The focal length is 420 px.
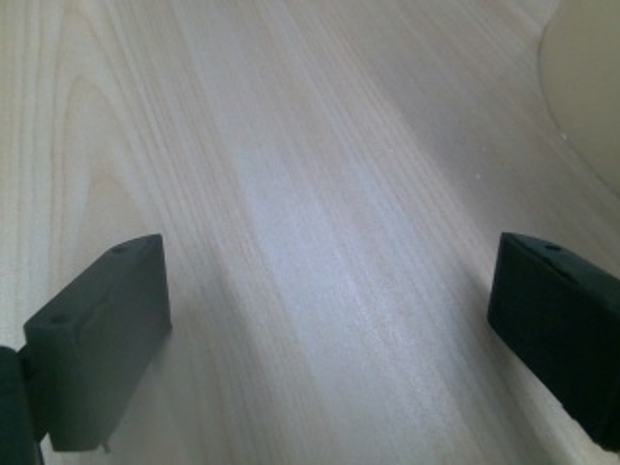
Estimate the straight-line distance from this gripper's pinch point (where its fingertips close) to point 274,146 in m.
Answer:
0.039

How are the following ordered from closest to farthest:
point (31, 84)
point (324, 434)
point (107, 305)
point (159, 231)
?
point (107, 305), point (324, 434), point (159, 231), point (31, 84)

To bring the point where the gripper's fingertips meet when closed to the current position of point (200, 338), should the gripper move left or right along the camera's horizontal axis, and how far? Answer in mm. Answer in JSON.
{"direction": "left", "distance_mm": 30}

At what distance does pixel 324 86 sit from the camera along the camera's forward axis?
140mm

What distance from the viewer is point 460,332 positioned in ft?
0.338

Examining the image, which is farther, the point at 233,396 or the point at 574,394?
the point at 233,396

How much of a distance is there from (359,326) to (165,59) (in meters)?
0.112

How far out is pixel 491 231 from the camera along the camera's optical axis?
11.6 centimetres

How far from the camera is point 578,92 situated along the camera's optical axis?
0.125 m

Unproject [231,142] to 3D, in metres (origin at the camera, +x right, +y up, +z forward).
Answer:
(-0.024, 0.028, 0.128)

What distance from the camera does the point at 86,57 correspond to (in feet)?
0.471

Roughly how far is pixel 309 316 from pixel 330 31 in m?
0.106

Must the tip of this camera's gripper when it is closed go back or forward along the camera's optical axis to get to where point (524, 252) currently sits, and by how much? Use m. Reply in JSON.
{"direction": "back", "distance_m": 0.032}

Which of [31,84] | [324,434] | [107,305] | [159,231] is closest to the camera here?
[107,305]

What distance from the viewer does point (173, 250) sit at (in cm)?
11.0

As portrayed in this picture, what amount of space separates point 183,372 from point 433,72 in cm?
12.2

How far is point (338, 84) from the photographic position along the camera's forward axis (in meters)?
0.140

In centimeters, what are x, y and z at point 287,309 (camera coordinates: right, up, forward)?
(-0.6, -1.9, 10.4)

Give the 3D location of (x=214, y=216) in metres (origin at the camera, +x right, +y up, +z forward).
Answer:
(-0.027, 0.005, 0.116)

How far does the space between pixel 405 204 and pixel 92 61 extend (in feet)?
0.385

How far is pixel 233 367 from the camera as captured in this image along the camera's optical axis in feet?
0.319

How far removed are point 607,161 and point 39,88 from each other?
177mm

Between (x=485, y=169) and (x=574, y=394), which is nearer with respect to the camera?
(x=574, y=394)

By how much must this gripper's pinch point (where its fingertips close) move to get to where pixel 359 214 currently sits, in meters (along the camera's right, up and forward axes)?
(0.010, 0.011, 0.005)

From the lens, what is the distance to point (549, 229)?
117 mm

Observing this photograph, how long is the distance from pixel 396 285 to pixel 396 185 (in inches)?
1.21

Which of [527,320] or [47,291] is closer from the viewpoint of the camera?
[527,320]
